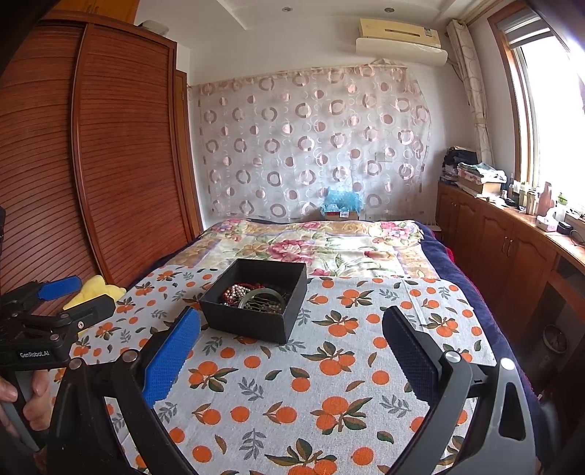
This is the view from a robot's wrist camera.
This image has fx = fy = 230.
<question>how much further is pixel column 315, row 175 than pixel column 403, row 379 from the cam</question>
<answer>roughly 1837 mm</answer>
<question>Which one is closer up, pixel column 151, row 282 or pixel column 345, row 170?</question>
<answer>pixel column 151, row 282</answer>
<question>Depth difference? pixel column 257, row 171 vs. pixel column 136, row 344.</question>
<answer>roughly 1830 mm</answer>
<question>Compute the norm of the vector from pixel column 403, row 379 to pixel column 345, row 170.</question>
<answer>roughly 2015 mm</answer>
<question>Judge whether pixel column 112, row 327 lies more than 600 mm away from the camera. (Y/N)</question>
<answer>N</answer>
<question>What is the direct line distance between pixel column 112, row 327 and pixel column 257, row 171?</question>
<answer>roughly 2007 mm</answer>
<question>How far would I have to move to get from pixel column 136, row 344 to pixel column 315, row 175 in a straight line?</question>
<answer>roughly 2010 mm</answer>
